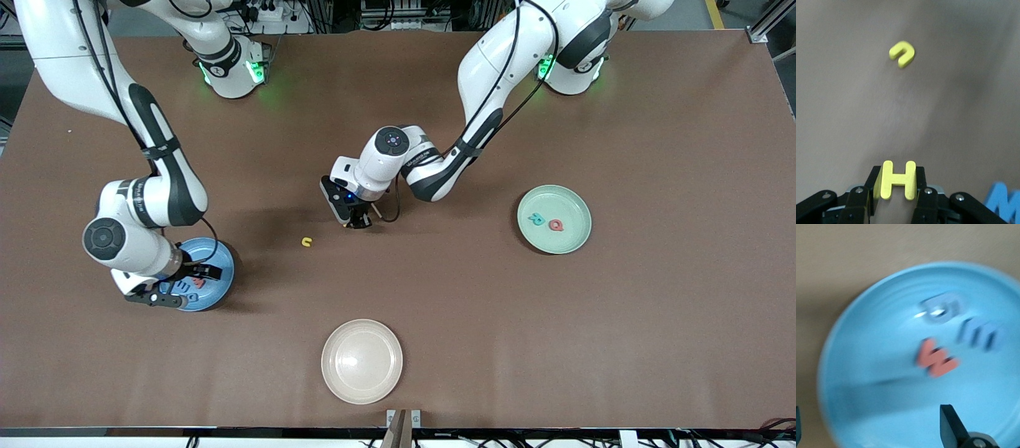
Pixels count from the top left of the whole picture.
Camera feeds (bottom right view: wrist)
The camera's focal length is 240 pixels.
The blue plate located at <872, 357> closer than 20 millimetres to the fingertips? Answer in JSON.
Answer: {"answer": false}
